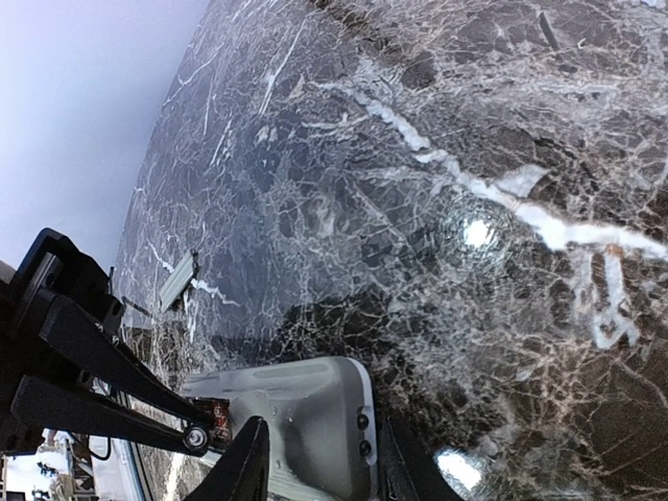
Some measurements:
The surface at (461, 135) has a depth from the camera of 3.9 inches.
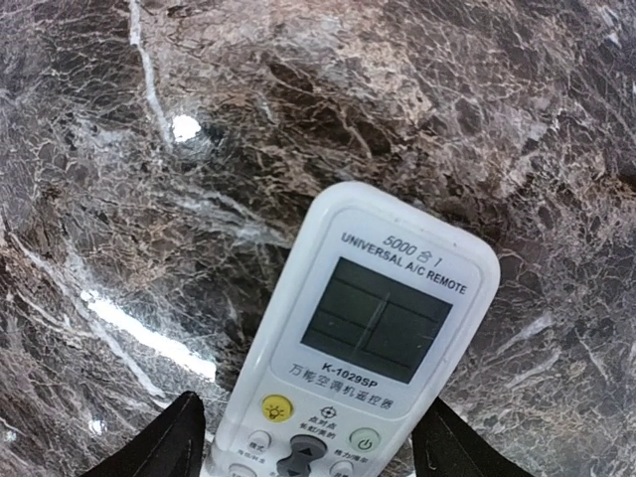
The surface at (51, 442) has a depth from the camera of 4.8 inches.
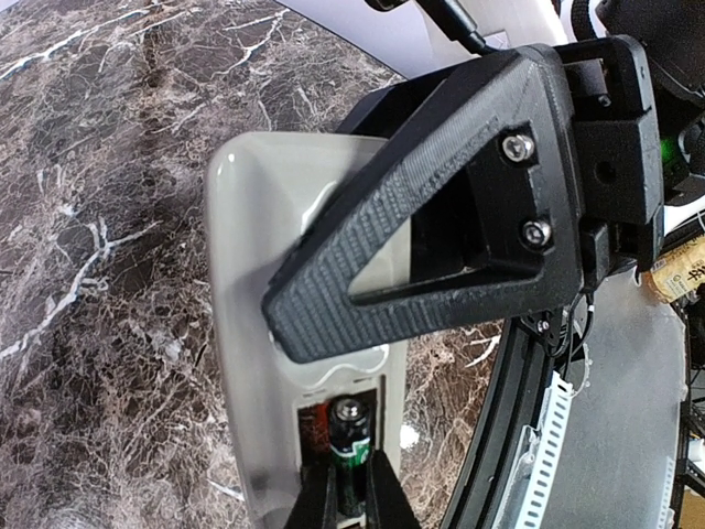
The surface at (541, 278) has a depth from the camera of 3.3 inches.
